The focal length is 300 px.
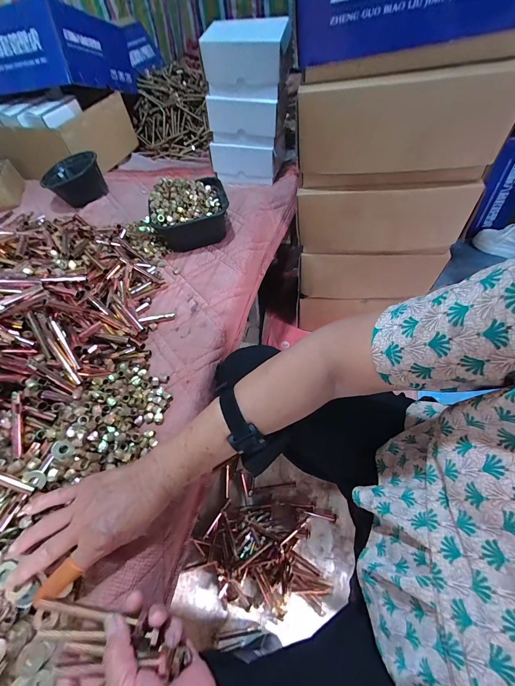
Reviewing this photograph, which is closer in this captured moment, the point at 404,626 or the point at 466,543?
the point at 466,543

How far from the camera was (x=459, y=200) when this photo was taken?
0.64m

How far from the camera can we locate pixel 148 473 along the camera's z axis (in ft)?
1.10

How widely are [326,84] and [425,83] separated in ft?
0.57

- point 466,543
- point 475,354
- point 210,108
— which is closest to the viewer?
point 475,354

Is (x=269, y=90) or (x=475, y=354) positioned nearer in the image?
(x=475, y=354)

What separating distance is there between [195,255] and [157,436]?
15.50 inches

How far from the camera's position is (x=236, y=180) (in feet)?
2.72

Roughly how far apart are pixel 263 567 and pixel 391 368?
642 millimetres

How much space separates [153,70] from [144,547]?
1.38 metres

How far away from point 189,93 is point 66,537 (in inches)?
49.70

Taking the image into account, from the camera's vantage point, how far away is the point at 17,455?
36.0 centimetres

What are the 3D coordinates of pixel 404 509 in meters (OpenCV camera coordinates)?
(0.152, 0.173, 0.306)

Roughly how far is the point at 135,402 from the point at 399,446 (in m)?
0.37

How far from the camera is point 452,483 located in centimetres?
26.8

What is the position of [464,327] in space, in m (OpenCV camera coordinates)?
(0.153, -0.012, 0.218)

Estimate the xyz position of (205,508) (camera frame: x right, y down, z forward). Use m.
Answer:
(-0.135, 0.429, 0.766)

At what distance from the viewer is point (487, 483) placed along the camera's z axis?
0.24m

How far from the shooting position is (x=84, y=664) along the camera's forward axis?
25.9 cm

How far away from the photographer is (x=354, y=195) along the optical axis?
0.66 metres

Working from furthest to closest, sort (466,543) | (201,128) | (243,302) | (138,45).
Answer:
(138,45), (201,128), (243,302), (466,543)

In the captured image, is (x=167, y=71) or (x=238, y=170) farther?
(x=167, y=71)

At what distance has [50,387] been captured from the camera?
1.340 feet
